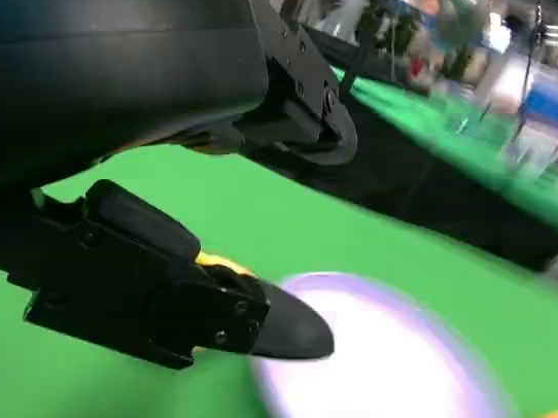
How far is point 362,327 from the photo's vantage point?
12.89 inches

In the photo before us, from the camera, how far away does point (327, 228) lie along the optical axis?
0.48 m

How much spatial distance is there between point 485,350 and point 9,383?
358mm

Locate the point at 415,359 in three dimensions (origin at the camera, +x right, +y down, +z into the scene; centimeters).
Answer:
(10.5, 11.7, 31.1)

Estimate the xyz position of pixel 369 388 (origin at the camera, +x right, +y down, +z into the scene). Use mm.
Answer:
(62, 124, 276)

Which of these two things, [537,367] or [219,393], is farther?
[537,367]

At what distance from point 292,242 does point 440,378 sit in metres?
0.19

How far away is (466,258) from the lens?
1.660 ft

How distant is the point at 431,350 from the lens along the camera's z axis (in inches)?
12.72

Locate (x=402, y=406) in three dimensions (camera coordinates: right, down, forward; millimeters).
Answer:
(82, 133, 269)

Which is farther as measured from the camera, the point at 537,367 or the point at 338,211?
the point at 338,211

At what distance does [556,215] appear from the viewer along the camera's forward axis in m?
0.89

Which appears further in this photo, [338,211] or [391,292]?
[338,211]

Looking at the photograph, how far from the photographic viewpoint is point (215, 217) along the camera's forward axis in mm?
425

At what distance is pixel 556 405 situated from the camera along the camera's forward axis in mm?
317

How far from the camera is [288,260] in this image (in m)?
0.39

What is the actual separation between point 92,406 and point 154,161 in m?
0.33

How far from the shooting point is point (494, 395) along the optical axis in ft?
0.99

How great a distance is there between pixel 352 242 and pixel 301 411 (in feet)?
0.79

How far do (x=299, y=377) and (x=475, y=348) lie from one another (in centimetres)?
18.1

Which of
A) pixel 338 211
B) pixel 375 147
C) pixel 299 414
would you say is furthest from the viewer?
pixel 375 147

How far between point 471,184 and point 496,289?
509 mm

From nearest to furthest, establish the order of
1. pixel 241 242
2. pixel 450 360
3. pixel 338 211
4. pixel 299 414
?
1. pixel 299 414
2. pixel 450 360
3. pixel 241 242
4. pixel 338 211
